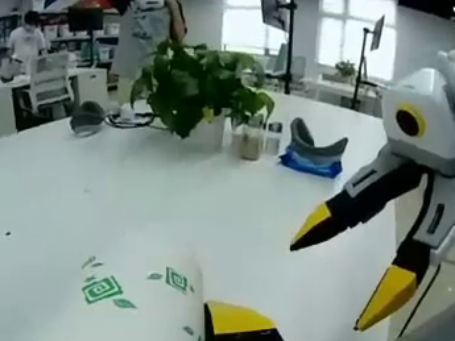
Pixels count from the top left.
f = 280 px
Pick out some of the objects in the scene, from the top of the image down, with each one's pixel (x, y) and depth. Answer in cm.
- black monitor: [79, 19], 325.5 cm
- green potted plant: [347, 69], 345.3 cm
- green potted plant: [186, 87], 67.9 cm
- gray mesh chair: [49, 90], 247.6 cm
- gray curved object: [89, 119], 89.8 cm
- small glass jar: [273, 133], 80.5 cm
- small glass jar: [252, 137], 78.1 cm
- gray curved object: [302, 141], 71.5 cm
- blue tissue pack: [290, 158], 74.6 cm

